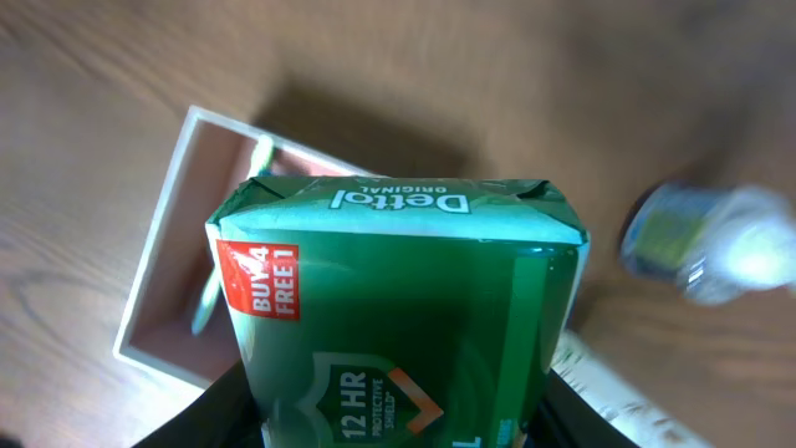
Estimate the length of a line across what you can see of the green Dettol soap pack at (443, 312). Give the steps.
Real size ≈ 4.9 cm
Edges: (230, 312), (567, 312)
Size in pixels = 567 − 230 = 337 px
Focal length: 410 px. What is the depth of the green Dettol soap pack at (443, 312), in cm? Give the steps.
Depth = focal length × real size / size in pixels = 410 × 4.9 / 337 = 6.0 cm
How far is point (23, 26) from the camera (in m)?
0.361
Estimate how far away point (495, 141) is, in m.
0.355
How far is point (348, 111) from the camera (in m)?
0.357
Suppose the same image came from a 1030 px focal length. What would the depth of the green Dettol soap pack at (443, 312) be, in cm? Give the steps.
Depth = focal length × real size / size in pixels = 1030 × 4.9 / 337 = 15.0 cm
